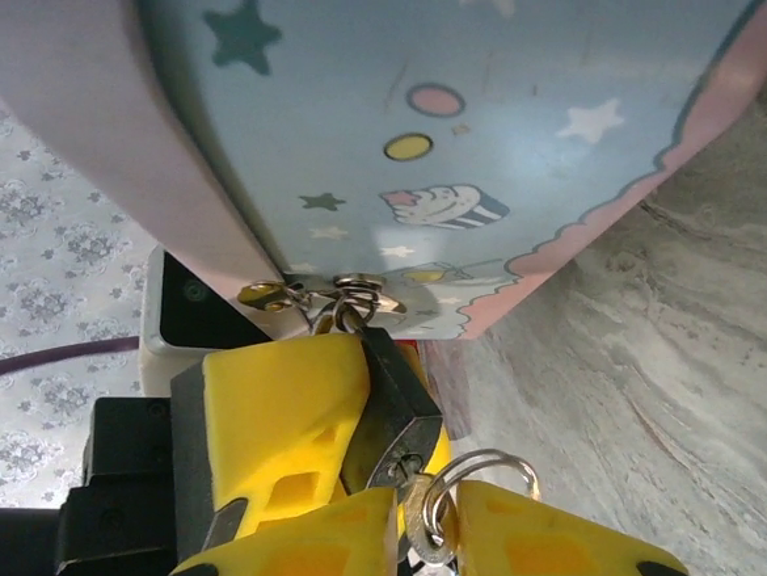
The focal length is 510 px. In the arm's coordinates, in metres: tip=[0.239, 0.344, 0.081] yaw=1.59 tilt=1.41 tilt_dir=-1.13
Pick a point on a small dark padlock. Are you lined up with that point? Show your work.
Small dark padlock: at (390, 395)
Where the gripper would land if it went straight down: (742, 446)
Offset right in the picture: about -0.021 m
Offset up in the picture: about 0.006 m
Picture right, in the arm's axes = (cos(yaw), sin(yaw)) = (cos(1.59), sin(1.59)) = (-0.019, 1.000)
Picture up, in the arm's axes = (-sin(yaw), cos(yaw)) = (-1.000, -0.019)
Move = offset right * picture right + offset up * picture up = -0.021 * (-0.019, 1.000) + 0.006 * (-1.000, -0.019) = (-0.006, -0.021) m
Target = tip + move = (0.239, 0.344) + (-0.006, -0.021) = (0.233, 0.323) m
Length of the move = sqrt((-0.006)^2 + (-0.021)^2) = 0.022 m
Lined up (within 0.02 m)? 0.022 >= 0.02, so no
